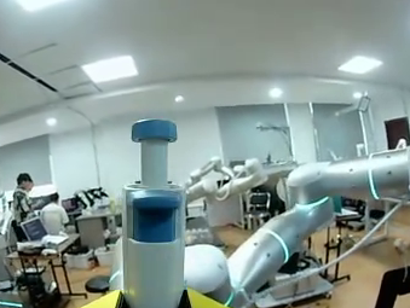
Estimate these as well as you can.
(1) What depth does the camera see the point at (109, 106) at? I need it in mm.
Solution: 4193 millimeters
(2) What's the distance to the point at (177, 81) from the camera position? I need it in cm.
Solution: 373.7 centimeters
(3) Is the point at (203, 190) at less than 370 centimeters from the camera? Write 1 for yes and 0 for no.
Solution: 1
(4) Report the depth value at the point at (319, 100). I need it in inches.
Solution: 225.4 inches
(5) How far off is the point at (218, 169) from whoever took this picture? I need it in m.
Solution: 2.702 meters
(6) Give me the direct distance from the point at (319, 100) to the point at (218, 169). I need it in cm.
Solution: 431.0 centimeters
